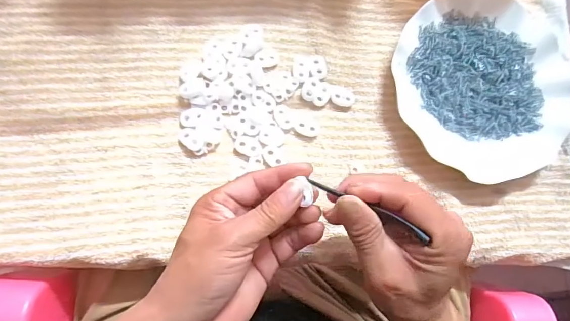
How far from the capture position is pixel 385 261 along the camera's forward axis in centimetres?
23.6

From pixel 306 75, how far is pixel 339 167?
9.0 cm

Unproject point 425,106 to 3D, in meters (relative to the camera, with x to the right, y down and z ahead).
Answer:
(0.132, -0.051, 0.345)

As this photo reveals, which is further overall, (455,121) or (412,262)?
(455,121)

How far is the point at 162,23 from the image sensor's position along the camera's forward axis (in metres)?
0.35

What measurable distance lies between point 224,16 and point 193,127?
113 mm

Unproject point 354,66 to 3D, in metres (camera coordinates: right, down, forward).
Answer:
(0.067, -0.090, 0.359)

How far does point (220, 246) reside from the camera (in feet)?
0.78

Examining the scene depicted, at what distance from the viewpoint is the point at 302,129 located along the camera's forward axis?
33.9 cm

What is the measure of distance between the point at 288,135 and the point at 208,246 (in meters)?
0.13

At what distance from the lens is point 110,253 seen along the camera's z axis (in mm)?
306

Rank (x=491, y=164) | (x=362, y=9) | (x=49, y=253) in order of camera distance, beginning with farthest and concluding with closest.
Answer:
(x=362, y=9)
(x=491, y=164)
(x=49, y=253)

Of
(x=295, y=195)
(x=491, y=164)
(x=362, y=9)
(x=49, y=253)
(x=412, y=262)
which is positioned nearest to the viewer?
(x=412, y=262)

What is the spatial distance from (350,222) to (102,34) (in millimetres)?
269

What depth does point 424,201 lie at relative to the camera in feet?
0.75

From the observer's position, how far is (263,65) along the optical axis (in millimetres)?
348

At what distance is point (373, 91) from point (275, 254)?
0.18 m

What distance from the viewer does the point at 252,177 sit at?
27.9 centimetres

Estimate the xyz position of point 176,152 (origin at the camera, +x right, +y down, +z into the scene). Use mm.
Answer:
(-90, -6, 327)

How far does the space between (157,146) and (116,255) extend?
9.3 centimetres

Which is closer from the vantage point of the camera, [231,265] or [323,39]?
[231,265]

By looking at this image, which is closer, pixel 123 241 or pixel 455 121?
pixel 123 241

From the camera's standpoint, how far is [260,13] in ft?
1.20
